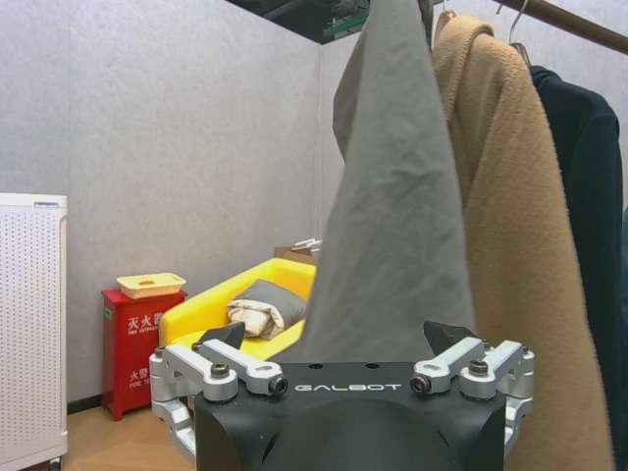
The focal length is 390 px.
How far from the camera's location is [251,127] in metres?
2.371

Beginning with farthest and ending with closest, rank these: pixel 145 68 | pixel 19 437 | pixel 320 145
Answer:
pixel 320 145 > pixel 145 68 > pixel 19 437

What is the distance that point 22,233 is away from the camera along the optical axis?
132.2 cm

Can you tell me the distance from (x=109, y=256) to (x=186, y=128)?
0.787 m

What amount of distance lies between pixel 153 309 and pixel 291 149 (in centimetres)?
134.8

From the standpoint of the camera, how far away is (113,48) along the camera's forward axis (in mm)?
1802

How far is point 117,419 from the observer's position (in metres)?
1.803

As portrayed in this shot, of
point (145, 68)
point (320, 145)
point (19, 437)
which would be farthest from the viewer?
point (320, 145)

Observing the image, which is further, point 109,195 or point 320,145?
point 320,145

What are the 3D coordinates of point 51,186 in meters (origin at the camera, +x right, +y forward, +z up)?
(-1.178, 1.694, 0.241)

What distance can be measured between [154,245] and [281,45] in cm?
147.2

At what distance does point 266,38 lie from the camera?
235.7cm

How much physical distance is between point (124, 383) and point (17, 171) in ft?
3.432

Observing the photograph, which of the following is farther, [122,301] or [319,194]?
[319,194]

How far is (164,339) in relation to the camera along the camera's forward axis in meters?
1.780

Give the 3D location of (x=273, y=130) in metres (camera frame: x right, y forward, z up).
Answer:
(-0.280, 2.479, 0.714)

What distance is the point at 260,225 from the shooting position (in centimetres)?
251.2

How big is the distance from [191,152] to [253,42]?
0.782 m

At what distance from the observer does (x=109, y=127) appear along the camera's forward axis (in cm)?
183.5

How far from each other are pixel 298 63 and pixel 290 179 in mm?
766

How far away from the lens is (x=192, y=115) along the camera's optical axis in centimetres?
210.9

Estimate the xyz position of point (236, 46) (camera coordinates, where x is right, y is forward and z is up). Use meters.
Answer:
(-0.463, 2.220, 1.127)

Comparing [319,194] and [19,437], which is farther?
[319,194]
